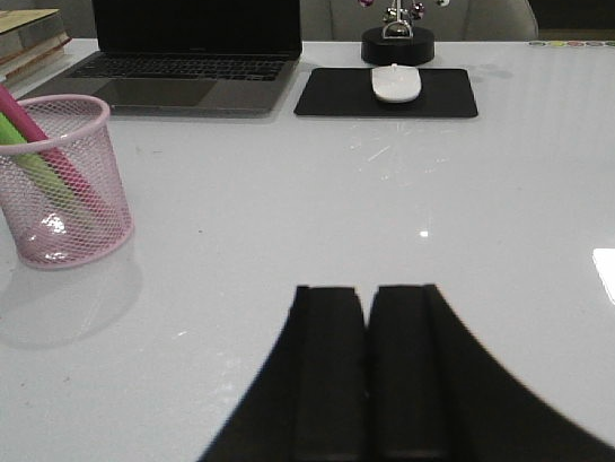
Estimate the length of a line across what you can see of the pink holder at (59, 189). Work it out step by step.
Physical size ≈ 12.9 cm
Opposite edges: (66, 95), (66, 268)
Size in the image = 268 − 95 = 173 px
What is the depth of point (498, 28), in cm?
93.7
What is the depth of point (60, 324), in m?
0.350
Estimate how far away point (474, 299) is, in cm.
36.3
